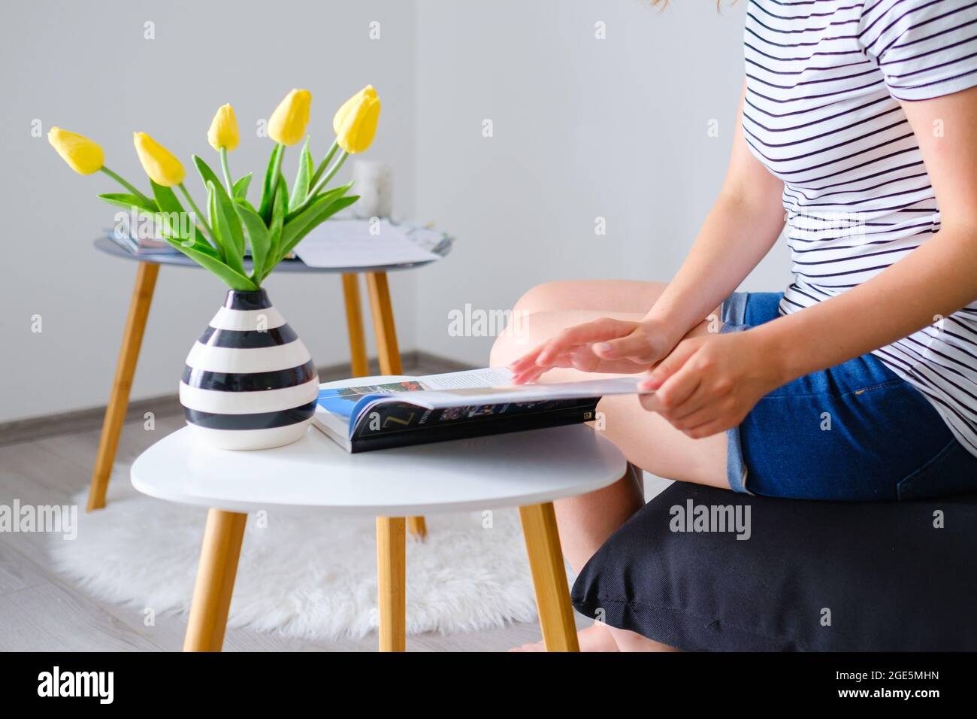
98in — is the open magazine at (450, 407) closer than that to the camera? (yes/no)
Yes.
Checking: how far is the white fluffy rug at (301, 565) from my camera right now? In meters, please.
2.75m.
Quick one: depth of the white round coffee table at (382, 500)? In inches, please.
62in.
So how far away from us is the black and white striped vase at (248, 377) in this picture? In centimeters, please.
173cm.
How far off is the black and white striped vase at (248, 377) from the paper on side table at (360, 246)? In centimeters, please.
110cm.
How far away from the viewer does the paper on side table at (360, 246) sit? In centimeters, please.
281cm.
